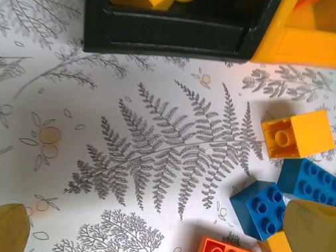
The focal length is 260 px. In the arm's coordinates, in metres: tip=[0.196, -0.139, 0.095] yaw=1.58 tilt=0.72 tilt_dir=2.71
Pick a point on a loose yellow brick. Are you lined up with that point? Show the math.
Loose yellow brick: at (298, 133)
Where the gripper would land, going straight down: (111, 193)
Offset right in the image ≈ 0.133 m
Offset up in the image ≈ 0.039 m
Image right, in the arm's axes = (cos(yaw), sin(yaw)) = (cos(1.58), sin(1.58)) = (-0.009, 1.000)
Image up, in the arm's axes = (-sin(yaw), cos(yaw)) = (-1.000, -0.009)
Move = offset right * image right + offset up * image up = 0.133 * (-0.009, 1.000) + 0.039 * (-1.000, -0.009) = (-0.040, 0.133) m
Target = tip + move = (0.196, -0.139) + (-0.040, 0.133) = (0.156, -0.006) m
Length of the move = sqrt((-0.040)^2 + 0.133^2) = 0.139 m
Lined up (within 0.02 m)? 0.139 >= 0.02, so no
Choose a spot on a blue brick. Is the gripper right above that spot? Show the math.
Blue brick: at (317, 185)
Where the gripper would land, going straight down: (111, 193)
Offset right in the image ≈ 0.163 m
Offset up in the image ≈ -0.001 m
Image right, in the arm's axes = (cos(yaw), sin(yaw)) = (cos(1.58), sin(1.58)) = (-0.009, 1.000)
Image up, in the arm's axes = (-sin(yaw), cos(yaw)) = (-1.000, -0.009)
Move = offset right * image right + offset up * image up = 0.163 * (-0.009, 1.000) + (-0.001) * (-1.000, -0.009) = (0.000, 0.163) m
Target = tip + move = (0.196, -0.139) + (0.000, 0.163) = (0.196, 0.024) m
Length of the move = sqrt(0.000^2 + 0.163^2) = 0.163 m
Lined up (within 0.02 m)? 0.163 >= 0.02, so no
